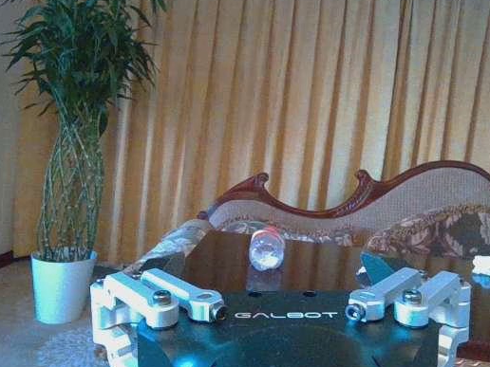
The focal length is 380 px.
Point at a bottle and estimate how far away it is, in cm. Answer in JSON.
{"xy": [267, 244], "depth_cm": 68.6}
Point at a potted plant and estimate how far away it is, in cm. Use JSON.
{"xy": [84, 51], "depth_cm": 189.8}
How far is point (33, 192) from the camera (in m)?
2.73
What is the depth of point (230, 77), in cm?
264.8
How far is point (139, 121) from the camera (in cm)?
269.3
